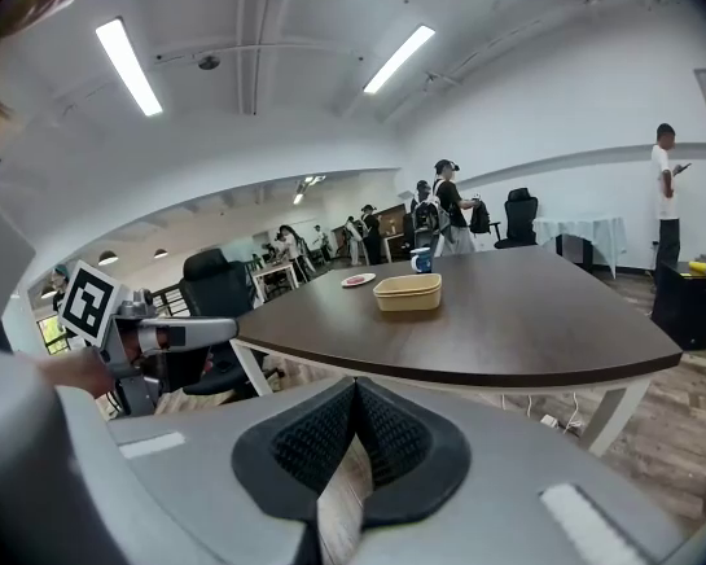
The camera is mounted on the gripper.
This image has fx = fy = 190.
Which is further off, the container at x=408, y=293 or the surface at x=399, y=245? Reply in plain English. The surface at x=399, y=245 is more distant.
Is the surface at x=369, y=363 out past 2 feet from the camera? no
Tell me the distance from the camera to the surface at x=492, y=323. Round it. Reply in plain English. Approximately 1 foot.
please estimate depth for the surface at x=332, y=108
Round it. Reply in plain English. Depth: 10 feet.
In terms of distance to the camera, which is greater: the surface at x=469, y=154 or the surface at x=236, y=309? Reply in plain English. The surface at x=469, y=154 sits farther back.
